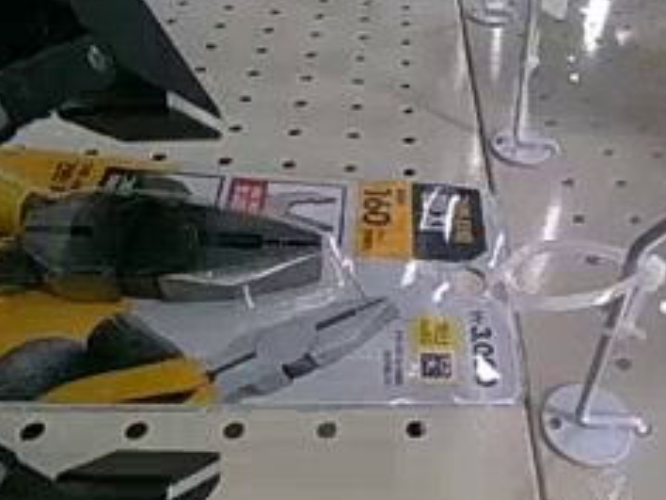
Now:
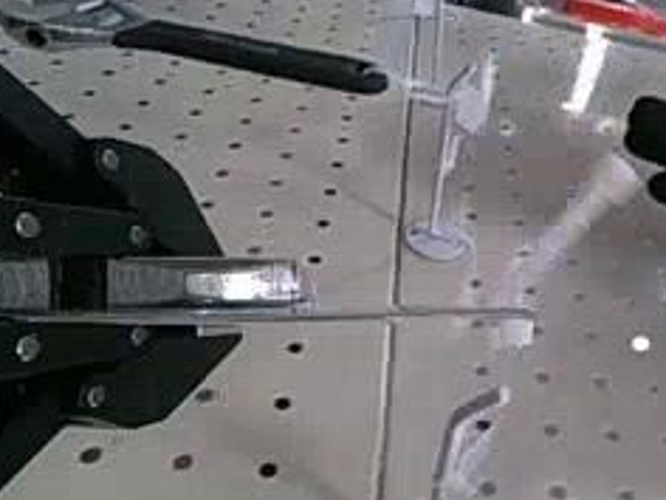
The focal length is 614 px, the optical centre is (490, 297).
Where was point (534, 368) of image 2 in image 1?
hidden
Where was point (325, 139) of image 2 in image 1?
[390, 64]
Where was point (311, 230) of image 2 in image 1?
[400, 146]
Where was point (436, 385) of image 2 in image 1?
[552, 276]
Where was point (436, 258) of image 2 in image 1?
[524, 163]
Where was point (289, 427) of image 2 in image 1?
hidden
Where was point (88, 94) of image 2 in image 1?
hidden
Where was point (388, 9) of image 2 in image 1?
out of view
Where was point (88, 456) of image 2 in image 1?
hidden
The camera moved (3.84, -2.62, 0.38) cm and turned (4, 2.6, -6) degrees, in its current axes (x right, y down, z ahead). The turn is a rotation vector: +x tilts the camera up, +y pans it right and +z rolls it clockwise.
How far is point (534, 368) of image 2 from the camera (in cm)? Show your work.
In image 1: hidden, so can't triangulate
Depth ≈ 28.7 cm
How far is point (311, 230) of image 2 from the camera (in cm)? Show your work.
In image 1: (400, 146)
Lens distortion: small
Without the rotation = (400, 146) rotated by (-4, -2.6, 6) degrees = (387, 180)
Parallax in x = 387 - 311 = 76 px
Pixels from centre = 387 - 490 = -103 px
Depth = (focal length × move right - pixels from centre × move ahead) / parallax = (614 × 3.84 - (-103) × 0.38) / 76 = (2357.76 - (-39.14)) / 76 = 2396.9 / 76 = 31.5 cm
